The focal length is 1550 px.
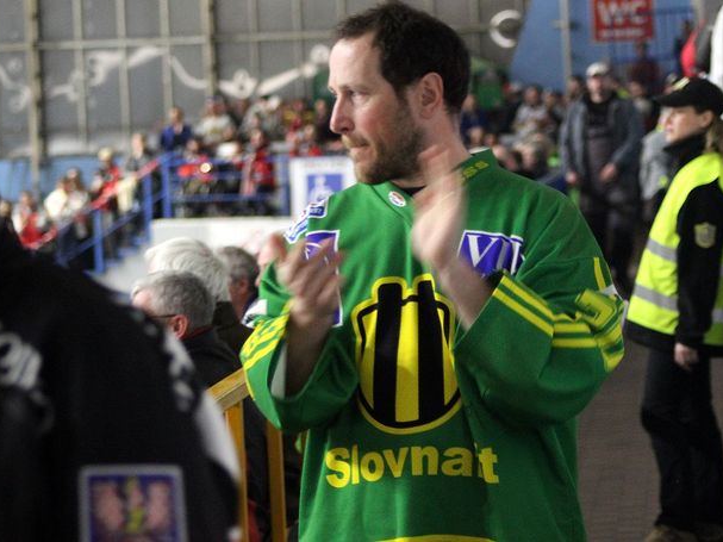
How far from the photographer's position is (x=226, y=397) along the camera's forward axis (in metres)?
3.66

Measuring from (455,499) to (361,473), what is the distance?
0.18 meters

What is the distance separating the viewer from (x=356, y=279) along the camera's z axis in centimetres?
283

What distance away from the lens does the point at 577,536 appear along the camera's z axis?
9.27ft

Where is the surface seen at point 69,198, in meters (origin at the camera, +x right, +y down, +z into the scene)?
(-4.71, -1.17, 25.05)

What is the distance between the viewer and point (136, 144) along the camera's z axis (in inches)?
1031

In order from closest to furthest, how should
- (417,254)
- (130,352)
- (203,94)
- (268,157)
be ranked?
(130,352), (417,254), (268,157), (203,94)

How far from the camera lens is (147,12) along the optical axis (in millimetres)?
31101

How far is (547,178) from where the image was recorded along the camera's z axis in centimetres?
1506

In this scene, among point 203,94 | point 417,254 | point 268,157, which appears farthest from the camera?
point 203,94

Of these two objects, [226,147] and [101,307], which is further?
[226,147]

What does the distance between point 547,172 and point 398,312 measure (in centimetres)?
1261

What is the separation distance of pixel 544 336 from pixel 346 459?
1.44 ft

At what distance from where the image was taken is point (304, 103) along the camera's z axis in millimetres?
29010

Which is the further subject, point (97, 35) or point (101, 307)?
point (97, 35)

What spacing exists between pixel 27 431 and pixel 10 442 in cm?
2

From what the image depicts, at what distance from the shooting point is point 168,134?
25654 millimetres

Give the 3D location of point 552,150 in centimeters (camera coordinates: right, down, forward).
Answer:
(249, -157, 2031)

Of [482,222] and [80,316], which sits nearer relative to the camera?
[80,316]

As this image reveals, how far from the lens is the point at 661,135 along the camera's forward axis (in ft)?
43.2

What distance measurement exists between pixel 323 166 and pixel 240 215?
4436mm

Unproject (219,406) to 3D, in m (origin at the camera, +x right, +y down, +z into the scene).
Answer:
(-0.32, 0.31, 3.55)

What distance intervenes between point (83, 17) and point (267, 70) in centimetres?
403
